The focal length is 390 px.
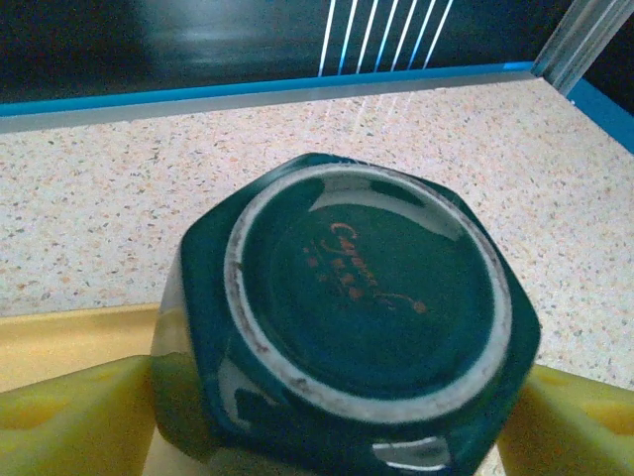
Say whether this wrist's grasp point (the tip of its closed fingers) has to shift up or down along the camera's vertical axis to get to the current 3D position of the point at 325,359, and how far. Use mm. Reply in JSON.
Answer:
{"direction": "up", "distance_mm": 17}

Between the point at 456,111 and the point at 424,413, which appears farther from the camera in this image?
the point at 456,111

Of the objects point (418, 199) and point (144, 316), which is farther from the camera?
point (144, 316)

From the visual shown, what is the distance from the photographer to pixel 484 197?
0.255m

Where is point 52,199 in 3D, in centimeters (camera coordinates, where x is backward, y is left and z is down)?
(-19.4, 13.5, -1.9)

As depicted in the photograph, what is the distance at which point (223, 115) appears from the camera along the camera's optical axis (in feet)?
0.848

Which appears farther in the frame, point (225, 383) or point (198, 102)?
point (198, 102)

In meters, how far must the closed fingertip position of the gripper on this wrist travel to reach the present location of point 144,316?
0.097

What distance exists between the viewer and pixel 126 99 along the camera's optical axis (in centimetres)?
26.3

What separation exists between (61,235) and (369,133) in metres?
0.197

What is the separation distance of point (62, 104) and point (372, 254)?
0.267m

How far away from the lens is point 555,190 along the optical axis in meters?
0.274

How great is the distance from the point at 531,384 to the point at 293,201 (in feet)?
0.188

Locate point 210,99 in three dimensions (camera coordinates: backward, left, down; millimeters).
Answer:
(-279, 77, -100)

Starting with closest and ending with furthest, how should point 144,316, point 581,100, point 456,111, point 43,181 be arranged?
point 144,316 → point 43,181 → point 456,111 → point 581,100

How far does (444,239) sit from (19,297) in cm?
17.8

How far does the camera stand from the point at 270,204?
0.213 ft

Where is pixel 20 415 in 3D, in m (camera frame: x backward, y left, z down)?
(-0.069, 0.053, 0.032)

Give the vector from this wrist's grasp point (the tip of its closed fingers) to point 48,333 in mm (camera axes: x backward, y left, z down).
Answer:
(-56, 107, 3)

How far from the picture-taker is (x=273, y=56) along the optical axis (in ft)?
0.969

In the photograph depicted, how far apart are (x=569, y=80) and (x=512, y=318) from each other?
18.00 inches

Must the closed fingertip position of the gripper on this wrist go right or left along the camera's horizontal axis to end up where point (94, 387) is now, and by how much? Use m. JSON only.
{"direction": "left", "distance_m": 0.044}

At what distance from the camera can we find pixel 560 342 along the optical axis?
0.197 m

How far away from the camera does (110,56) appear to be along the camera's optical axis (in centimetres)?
25.0

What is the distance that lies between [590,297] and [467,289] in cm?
20.8

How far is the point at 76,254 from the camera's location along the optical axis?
0.587 feet

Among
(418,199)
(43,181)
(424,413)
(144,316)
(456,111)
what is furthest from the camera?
(456,111)
